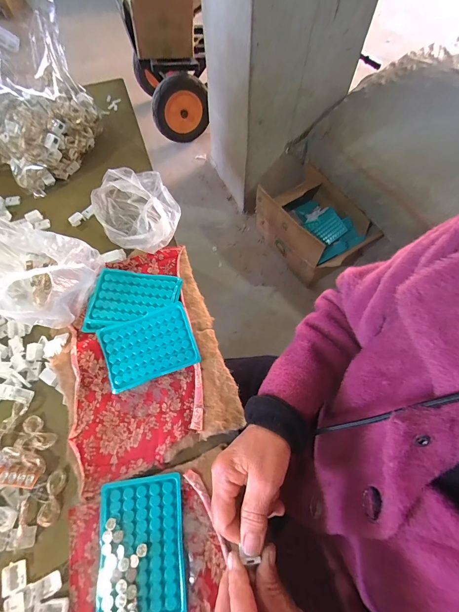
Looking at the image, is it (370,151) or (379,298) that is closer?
(379,298)

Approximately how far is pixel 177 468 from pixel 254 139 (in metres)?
1.175

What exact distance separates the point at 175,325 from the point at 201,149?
162.2 centimetres

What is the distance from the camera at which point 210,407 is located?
375mm

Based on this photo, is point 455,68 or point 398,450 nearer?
point 398,450

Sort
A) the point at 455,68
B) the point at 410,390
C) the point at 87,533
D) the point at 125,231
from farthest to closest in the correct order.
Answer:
the point at 455,68 → the point at 125,231 → the point at 87,533 → the point at 410,390

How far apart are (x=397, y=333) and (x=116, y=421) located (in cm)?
35.2

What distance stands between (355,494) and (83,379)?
36.6cm

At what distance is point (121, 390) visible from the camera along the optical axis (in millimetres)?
391

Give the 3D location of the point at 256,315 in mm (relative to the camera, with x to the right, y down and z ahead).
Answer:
(117, 40, 1213)

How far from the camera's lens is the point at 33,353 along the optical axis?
1.362 feet

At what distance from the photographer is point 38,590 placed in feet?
0.993

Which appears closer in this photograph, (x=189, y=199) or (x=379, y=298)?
(x=379, y=298)

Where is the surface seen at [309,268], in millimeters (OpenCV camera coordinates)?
(326, -153, 1142)

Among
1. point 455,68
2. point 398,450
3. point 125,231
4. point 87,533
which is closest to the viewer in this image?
point 398,450

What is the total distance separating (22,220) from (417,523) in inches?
27.93

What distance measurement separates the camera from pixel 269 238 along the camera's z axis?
1295mm

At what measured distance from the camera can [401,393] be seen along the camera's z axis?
26.0 centimetres

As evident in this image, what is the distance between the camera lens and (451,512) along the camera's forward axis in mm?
174

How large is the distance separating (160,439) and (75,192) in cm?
51.7

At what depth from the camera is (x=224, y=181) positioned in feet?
4.920

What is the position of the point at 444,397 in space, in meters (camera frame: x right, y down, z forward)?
(0.151, 0.064, 0.196)

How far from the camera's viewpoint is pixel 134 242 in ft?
1.563
